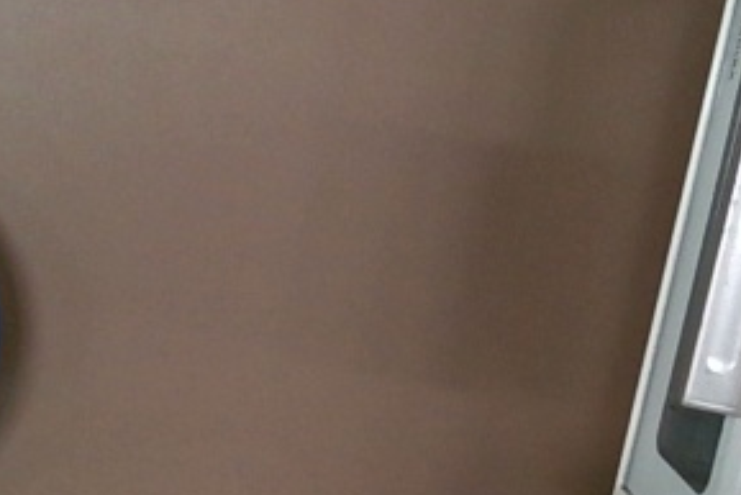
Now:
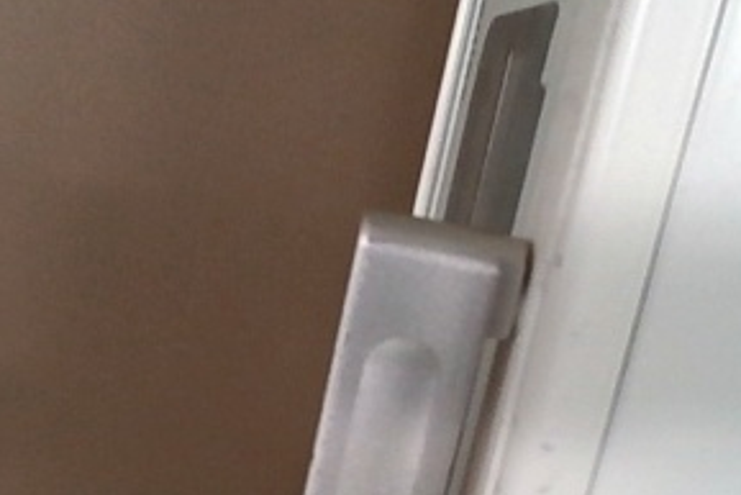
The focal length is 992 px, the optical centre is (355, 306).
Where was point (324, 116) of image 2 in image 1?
[630, 102]
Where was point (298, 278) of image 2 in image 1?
[612, 198]
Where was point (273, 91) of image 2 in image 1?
[601, 88]
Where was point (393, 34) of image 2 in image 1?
[671, 54]
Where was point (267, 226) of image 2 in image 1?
[595, 167]
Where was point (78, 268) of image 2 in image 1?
[483, 193]
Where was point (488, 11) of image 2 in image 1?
out of view
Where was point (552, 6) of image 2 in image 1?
out of view
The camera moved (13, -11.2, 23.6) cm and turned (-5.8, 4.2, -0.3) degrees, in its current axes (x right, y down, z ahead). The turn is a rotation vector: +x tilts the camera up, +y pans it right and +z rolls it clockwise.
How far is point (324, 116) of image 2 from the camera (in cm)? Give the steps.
In image 1: (630, 102)
Lens distortion: small
Without the rotation = (630, 102) rotated by (5.8, -4.2, 0.3) degrees = (560, 1)
Disparity in x = 560 - 324 = 236 px
Pixels from centre = 560 - 355 = 205 px
Depth = (focal length · move right - pixels from centre · move ahead) / disparity = (992 · 13 - 205 · 23.6) / 236 = (12896 - 4838) / 236 = 8058 / 236 = 34.1 cm
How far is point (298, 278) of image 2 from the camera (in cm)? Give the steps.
In image 1: (612, 198)
Lens distortion: small
Without the rotation = (612, 198) rotated by (5.8, -4.2, 0.3) degrees = (540, 99)
Disparity in x = 540 - 298 = 242 px
Pixels from centre = 540 - 355 = 185 px
Depth = (focal length · move right - pixels from centre · move ahead) / disparity = (992 · 13 - 185 · 23.6) / 242 = (12896 - 4366) / 242 = 8530 / 242 = 35.2 cm
